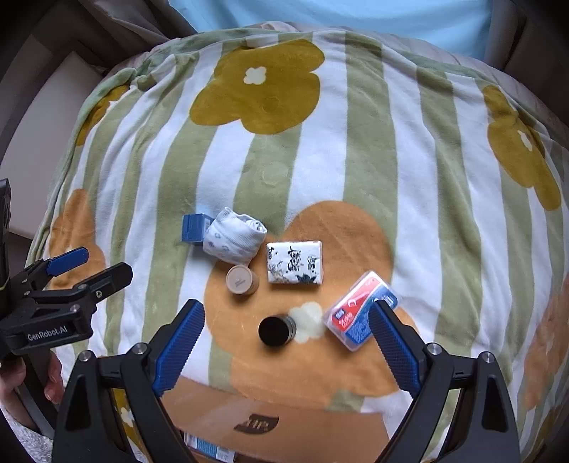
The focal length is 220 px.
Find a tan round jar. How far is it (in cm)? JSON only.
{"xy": [242, 280], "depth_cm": 25.4}
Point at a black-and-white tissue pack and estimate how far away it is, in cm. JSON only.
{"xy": [294, 262], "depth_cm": 24.3}
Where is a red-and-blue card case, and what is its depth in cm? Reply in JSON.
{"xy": [357, 310], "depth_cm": 20.7}
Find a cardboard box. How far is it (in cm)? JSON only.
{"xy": [263, 417], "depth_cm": 19.2}
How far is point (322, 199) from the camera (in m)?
0.262
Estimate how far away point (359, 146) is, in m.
0.267
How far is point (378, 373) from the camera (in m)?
0.207
